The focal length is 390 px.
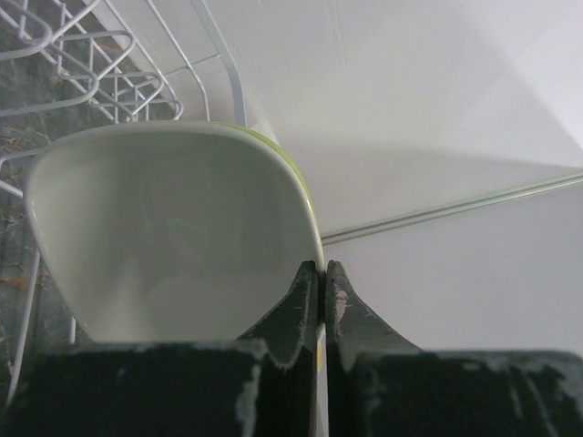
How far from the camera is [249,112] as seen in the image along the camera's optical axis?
60.7 centimetres

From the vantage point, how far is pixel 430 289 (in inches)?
41.06

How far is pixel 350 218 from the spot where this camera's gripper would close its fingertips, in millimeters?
920

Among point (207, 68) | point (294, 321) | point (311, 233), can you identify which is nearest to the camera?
point (294, 321)

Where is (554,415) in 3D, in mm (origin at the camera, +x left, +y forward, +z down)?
(-20, 28, 15)

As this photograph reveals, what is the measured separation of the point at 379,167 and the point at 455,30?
350 mm

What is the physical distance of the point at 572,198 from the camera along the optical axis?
1028 millimetres

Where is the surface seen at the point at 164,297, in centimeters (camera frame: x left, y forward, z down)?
(5.7, 18.5, 3.6)

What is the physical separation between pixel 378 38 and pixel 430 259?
0.714m

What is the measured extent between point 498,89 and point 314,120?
32.9 centimetres

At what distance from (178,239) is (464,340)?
989 millimetres

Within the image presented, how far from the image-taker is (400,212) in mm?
1076

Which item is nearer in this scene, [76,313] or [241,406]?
[241,406]

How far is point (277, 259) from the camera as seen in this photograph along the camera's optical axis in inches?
6.61

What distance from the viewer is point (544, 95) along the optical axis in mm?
690

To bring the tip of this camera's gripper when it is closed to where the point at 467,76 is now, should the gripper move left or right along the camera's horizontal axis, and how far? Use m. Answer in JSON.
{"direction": "right", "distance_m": 0.272}

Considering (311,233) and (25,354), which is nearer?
(311,233)

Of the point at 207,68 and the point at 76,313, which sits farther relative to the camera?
the point at 207,68

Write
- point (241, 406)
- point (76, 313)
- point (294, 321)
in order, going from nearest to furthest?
point (241, 406) < point (294, 321) < point (76, 313)

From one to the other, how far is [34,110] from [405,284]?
37.89 inches

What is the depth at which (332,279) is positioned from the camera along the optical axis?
0.389 ft

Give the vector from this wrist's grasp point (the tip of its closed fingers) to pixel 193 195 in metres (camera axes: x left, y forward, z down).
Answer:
(0.053, 0.022, -0.029)

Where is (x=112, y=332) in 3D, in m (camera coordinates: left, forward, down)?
(0.074, 0.172, 0.048)

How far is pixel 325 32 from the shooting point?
49.0 cm

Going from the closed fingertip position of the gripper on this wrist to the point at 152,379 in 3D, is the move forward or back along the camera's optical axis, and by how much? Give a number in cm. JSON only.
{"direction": "back", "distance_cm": 11.6}

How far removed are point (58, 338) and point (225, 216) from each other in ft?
0.536

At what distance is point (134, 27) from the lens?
0.442 metres
